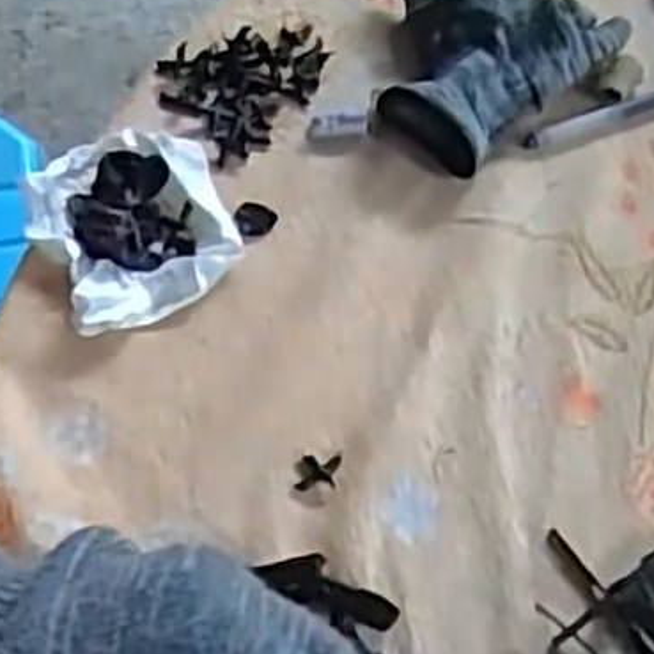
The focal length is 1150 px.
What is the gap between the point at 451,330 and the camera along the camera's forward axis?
595mm

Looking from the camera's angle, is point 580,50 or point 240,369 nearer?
point 240,369

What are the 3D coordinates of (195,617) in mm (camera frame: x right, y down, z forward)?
(-31, 69, 274)

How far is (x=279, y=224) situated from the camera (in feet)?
2.008

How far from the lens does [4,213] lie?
3.019ft

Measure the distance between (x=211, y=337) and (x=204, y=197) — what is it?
0.079 m

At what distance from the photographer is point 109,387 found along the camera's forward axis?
56.6cm

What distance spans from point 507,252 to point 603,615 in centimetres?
19.1

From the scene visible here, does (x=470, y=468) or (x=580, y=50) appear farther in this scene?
(x=580, y=50)

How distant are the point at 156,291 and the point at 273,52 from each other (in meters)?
0.168

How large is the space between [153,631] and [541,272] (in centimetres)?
38.8

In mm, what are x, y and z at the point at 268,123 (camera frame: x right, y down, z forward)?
(-33, -114, 641)

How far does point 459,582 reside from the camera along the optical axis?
546 millimetres

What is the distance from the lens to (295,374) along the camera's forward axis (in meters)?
0.576

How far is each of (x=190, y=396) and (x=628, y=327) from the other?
0.230 m

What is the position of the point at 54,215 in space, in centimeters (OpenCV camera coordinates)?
(-14.6, -6.0, 60.4)

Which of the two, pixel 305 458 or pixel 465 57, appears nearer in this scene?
pixel 305 458

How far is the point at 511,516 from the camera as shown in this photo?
563 mm

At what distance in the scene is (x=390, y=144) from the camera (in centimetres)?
64.0

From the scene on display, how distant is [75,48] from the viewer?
1678 millimetres

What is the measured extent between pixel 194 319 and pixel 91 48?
1.199m
